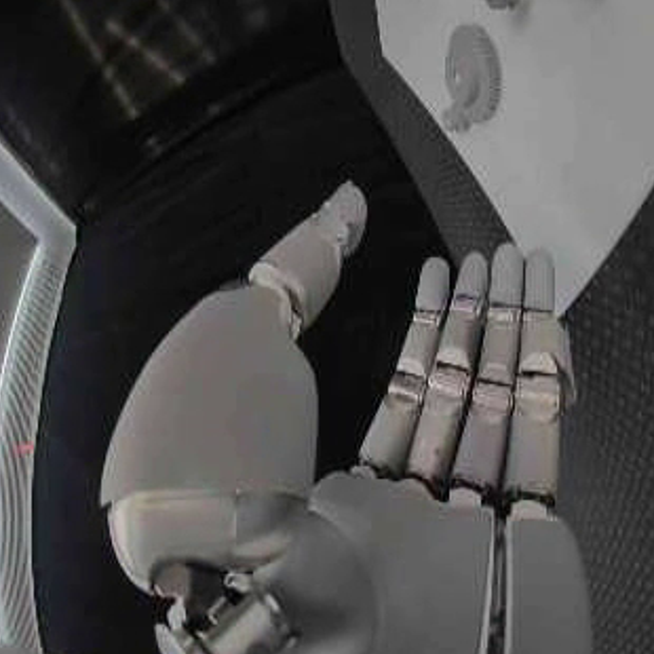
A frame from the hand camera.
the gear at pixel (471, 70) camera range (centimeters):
15.8
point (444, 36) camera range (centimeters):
18.6
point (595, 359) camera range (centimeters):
14.3
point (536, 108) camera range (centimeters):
12.8
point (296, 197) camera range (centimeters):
106.5
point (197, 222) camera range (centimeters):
117.0
